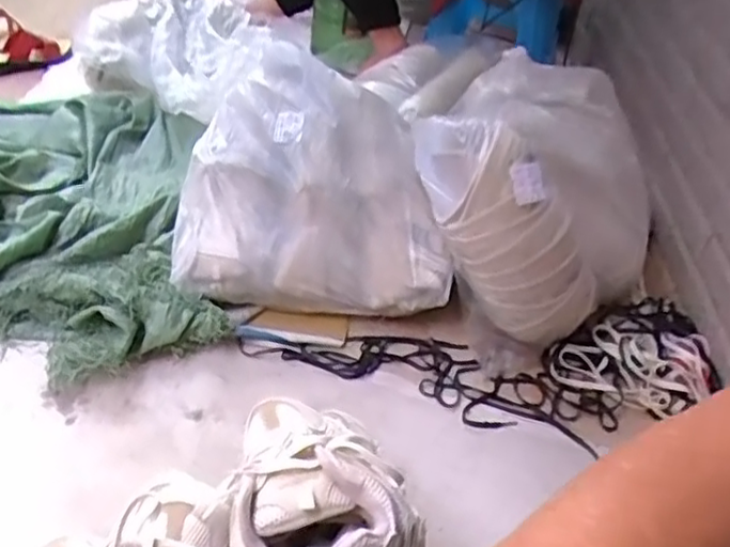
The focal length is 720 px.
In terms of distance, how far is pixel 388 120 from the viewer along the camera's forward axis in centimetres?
112.5

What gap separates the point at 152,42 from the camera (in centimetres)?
150.6

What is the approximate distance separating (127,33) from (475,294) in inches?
38.69

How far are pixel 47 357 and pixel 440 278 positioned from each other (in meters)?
0.561

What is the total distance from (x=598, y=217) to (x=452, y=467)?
451mm

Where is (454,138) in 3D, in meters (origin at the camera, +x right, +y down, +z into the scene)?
(0.131, -0.197, 1.042)

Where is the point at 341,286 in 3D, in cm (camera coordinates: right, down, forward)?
(-3.5, 2.0, 106.2)

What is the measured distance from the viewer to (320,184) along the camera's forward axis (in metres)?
1.046

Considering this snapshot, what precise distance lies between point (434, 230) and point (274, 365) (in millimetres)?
305

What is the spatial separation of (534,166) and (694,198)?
0.307 metres

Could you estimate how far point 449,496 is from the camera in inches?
34.01

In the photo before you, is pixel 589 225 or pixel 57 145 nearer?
pixel 589 225

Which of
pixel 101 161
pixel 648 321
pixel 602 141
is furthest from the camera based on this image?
pixel 101 161

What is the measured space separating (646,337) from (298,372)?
0.521 meters

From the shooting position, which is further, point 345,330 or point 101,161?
point 101,161

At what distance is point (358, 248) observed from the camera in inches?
41.70

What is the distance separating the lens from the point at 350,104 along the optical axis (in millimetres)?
1099

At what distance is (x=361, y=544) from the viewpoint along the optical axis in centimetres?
48.1

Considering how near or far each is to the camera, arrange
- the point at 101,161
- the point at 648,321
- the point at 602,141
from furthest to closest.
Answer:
the point at 101,161
the point at 648,321
the point at 602,141

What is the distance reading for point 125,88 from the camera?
61.40 inches

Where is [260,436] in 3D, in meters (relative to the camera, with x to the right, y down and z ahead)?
(-0.092, 0.143, 0.629)

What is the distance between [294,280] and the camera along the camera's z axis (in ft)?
3.448
